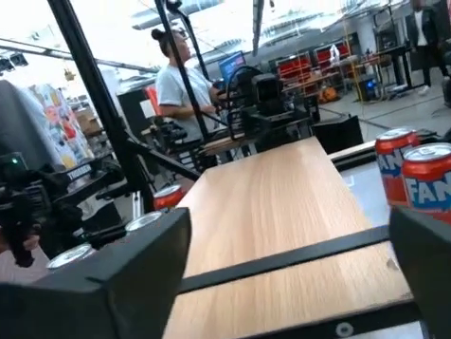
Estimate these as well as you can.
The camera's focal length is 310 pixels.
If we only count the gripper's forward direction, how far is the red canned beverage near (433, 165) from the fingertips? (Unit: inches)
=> 9.0 in
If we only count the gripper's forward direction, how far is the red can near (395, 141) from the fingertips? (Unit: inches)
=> 14.3 in
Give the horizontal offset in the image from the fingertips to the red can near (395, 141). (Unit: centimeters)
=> Right by 18.4 cm
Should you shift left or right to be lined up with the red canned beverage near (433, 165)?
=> Right
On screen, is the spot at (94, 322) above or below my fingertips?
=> Below
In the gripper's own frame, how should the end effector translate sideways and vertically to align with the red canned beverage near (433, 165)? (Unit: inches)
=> Right by 6.8 in and down by 2.3 in
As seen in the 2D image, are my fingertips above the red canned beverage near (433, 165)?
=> No
